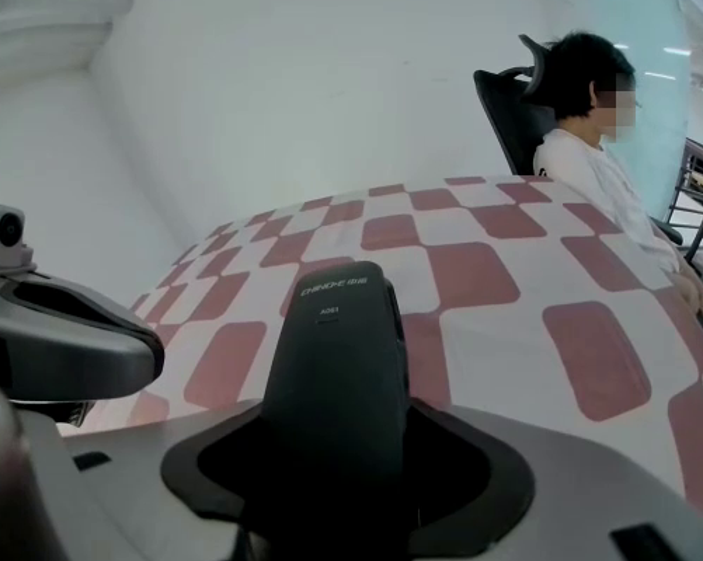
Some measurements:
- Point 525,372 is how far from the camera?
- 9.6 cm
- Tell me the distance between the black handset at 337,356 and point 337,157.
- 91.9 cm
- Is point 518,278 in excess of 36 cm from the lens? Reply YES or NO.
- NO
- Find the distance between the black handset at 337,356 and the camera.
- 9.4 cm
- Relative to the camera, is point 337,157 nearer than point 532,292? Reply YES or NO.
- NO
